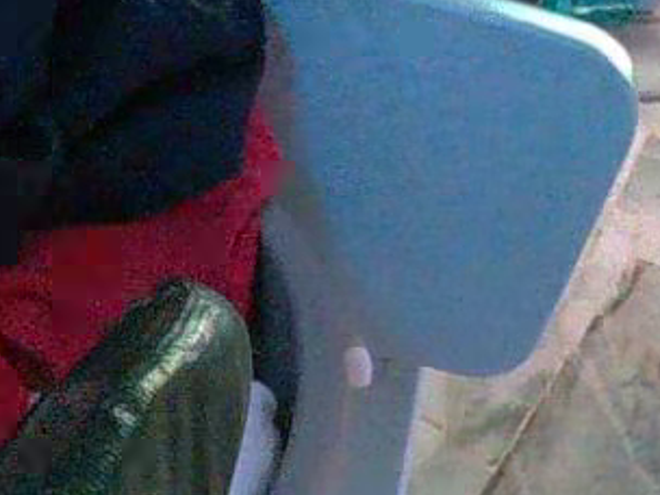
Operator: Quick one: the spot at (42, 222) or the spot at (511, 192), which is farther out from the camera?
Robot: spot at (511, 192)
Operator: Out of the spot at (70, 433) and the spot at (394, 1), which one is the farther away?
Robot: spot at (394, 1)
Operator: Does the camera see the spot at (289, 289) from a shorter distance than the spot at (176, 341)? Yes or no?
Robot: no
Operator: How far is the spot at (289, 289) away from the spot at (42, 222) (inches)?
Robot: 3.2
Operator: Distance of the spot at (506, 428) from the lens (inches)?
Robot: 39.4
